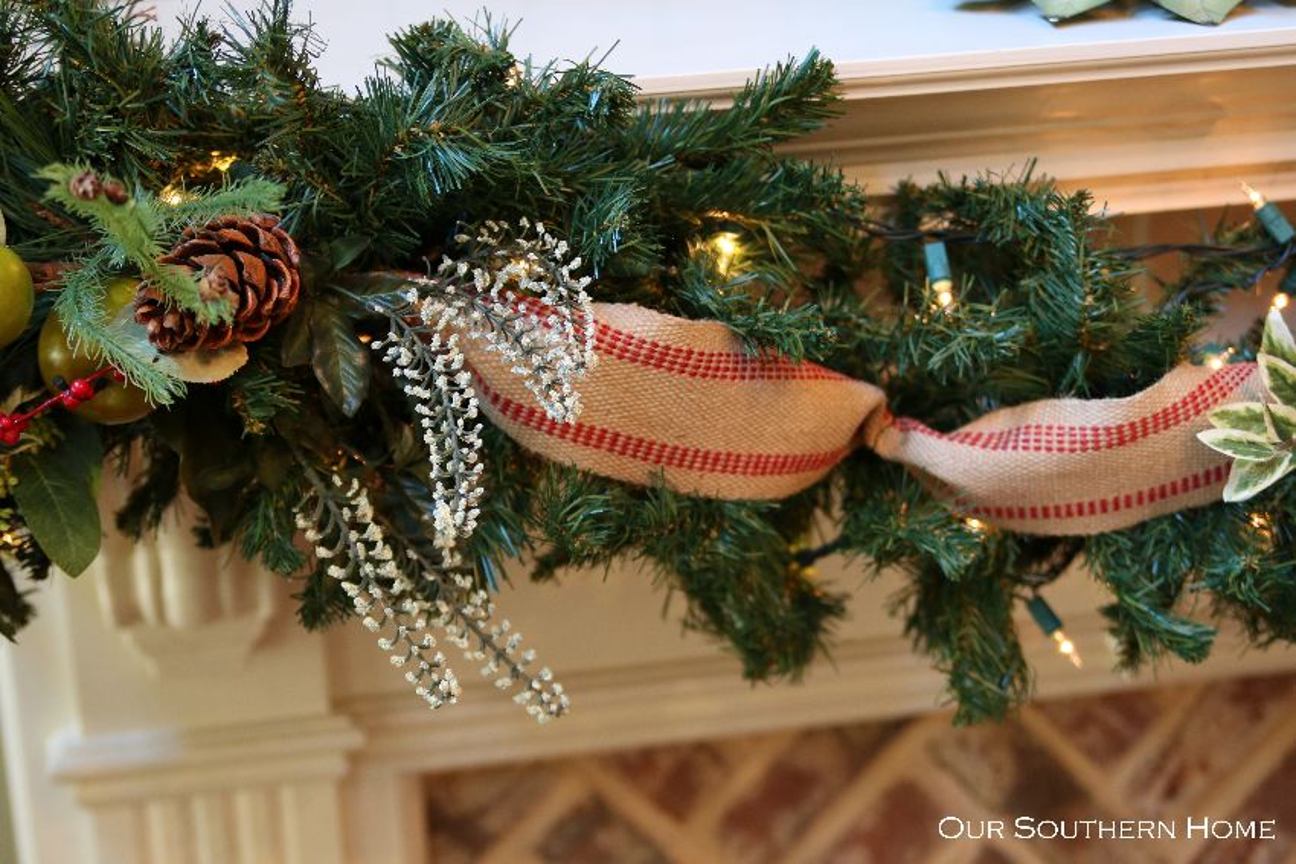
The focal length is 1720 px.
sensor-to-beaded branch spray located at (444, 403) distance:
0.80 m
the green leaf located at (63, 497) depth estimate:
0.83 m
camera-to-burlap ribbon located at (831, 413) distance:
0.91 m
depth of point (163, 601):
1.08 m
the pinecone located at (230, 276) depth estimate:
0.76 m
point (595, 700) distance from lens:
1.18 m
